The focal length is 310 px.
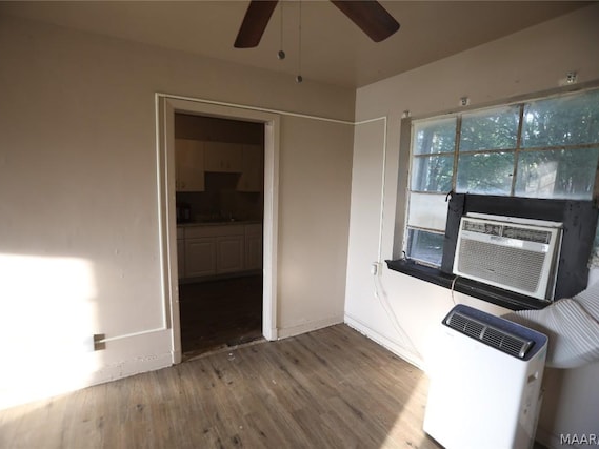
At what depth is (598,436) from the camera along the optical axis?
1604mm

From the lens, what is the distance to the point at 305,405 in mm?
2109

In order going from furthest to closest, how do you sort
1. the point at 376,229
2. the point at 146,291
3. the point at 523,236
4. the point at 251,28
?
the point at 376,229 → the point at 146,291 → the point at 523,236 → the point at 251,28

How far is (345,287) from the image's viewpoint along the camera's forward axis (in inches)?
131

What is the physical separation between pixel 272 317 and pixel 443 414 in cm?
158

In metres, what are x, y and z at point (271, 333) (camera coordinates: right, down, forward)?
(-0.27, 1.04, 2.92)

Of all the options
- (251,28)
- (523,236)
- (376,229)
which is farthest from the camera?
(376,229)

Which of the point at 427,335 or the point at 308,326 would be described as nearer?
the point at 427,335

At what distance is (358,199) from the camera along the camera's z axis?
10.2ft

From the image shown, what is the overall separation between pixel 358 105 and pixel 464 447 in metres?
2.78

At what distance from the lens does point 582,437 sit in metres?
1.67

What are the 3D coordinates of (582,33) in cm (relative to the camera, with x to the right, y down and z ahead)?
(152, -103, 168)

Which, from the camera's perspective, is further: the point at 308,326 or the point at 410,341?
the point at 308,326

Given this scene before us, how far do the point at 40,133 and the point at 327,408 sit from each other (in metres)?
2.59

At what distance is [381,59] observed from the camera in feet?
7.69

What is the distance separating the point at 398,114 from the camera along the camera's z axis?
8.80 ft

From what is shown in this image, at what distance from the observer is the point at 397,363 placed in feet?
8.65

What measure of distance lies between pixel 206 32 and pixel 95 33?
0.75 metres

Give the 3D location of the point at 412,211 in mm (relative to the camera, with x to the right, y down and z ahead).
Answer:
(976, -110, 2701)

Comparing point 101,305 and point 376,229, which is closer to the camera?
point 101,305

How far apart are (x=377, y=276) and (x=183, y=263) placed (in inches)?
105

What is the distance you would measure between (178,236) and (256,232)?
1160 millimetres

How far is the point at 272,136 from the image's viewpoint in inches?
106
